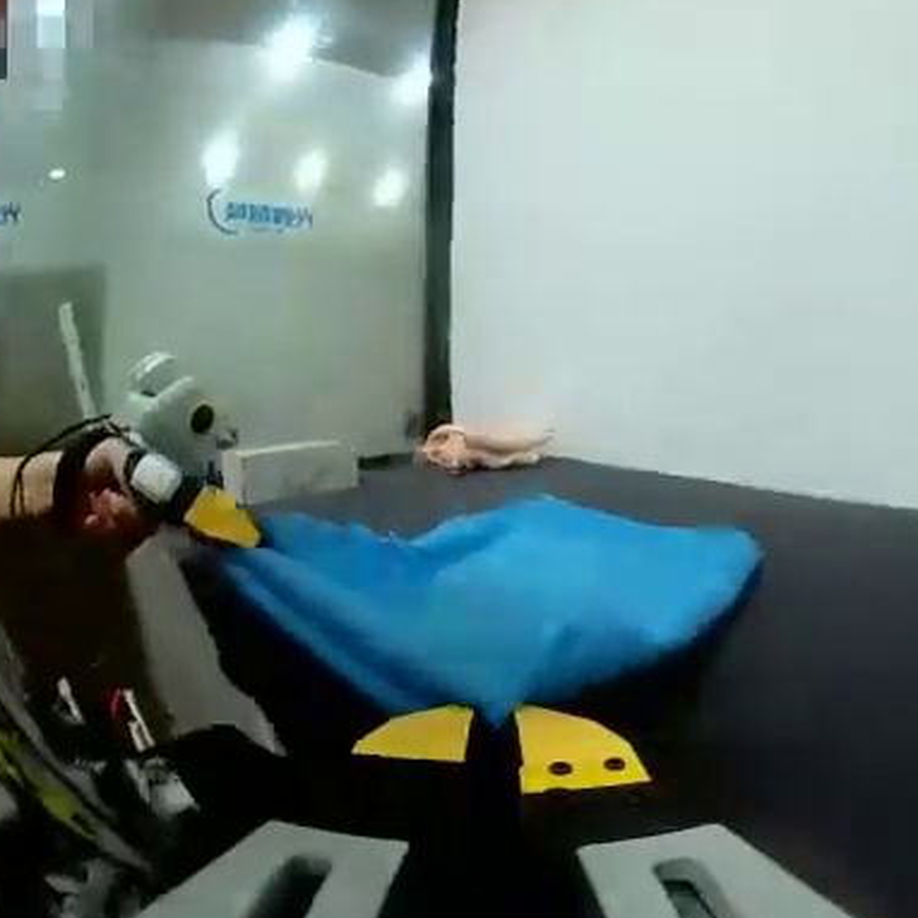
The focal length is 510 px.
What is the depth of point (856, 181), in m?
0.491
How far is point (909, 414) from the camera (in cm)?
50.3
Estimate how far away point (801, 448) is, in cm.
63.5
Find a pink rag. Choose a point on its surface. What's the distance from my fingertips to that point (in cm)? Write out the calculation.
Where the fingertips would meet: pixel (543, 675), depth ~ 12.8 cm
Pink rag: pixel (481, 448), depth ~ 84.6 cm
Ahead = object depth - fingertip depth = 84.6 - 12.8 = 71.8 cm
Right of the fingertips ~ -4.4 cm
Down from the fingertips ~ -8.9 cm
Total distance = sqrt(ahead**2 + right**2 + down**2) = sqrt(71.8**2 + (-4.4)**2 + (-8.9)**2) = 72.5 cm
